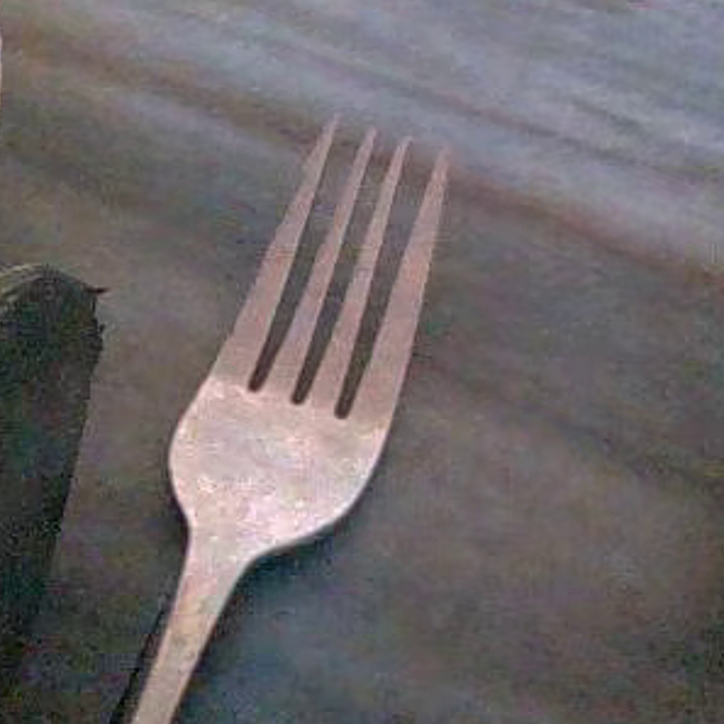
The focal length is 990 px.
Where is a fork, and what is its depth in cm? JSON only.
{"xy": [279, 447], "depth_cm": 11.9}
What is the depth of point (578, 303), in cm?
14.2
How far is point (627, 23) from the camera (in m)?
0.200
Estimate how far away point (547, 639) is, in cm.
10.6
